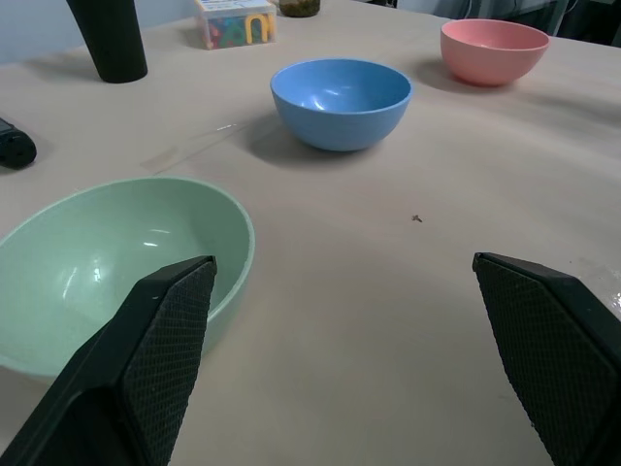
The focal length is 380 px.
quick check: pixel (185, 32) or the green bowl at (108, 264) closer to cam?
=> the green bowl at (108, 264)
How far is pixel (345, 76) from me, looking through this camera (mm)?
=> about 407 mm
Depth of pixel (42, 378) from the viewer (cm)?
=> about 15.4 cm
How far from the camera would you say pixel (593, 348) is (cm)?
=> about 6.1 cm
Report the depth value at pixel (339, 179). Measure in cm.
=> about 33.3 cm
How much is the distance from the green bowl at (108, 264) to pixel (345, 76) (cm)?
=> about 29.8 cm
